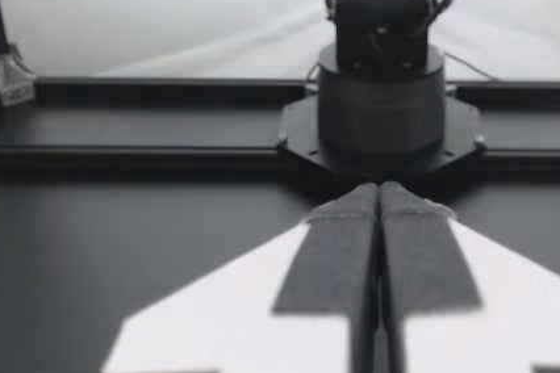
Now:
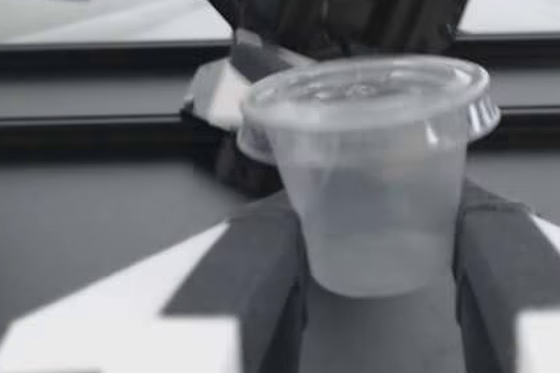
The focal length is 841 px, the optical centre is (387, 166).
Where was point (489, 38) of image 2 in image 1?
[514, 85]
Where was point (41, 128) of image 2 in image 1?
[168, 155]
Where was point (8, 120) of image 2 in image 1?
[141, 148]
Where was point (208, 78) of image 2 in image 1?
[293, 117]
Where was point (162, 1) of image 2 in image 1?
[235, 40]
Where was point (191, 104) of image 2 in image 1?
[285, 140]
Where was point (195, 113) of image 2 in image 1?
[288, 147]
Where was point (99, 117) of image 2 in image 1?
[212, 148]
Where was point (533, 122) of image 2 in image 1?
[546, 162]
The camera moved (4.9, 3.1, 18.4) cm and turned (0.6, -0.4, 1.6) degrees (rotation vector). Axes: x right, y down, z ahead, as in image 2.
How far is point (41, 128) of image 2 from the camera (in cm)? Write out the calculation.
Same point in image 1: (168, 155)
Lens distortion: small
With the camera's turn undone = (168, 155) rotated by (-0.6, 0.4, -1.6) degrees = (174, 170)
Disparity in x = 174 - 41 = 133 px
Pixels from centre = 174 - 387 = -213 px
Depth = (focal length * move right - pixels from centre * move ahead) / disparity = (841 * 4.9 - (-213) * 18.4) / 133 = (4120.9 - (-3919.2)) / 133 = 8040.1 / 133 = 60.5 cm
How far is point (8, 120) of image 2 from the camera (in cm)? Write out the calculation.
Same point in image 1: (141, 148)
Lens distortion: small
With the camera's turn undone = (141, 148) rotated by (-0.6, 0.4, -1.6) degrees = (147, 164)
Disparity in x = 147 - 8 = 139 px
Pixels from centre = 147 - 387 = -240 px
Depth = (focal length * move right - pixels from centre * move ahead) / disparity = (841 * 4.9 - (-240) * 18.4) / 139 = (4120.9 - (-4416)) / 139 = 8536.9 / 139 = 61.4 cm
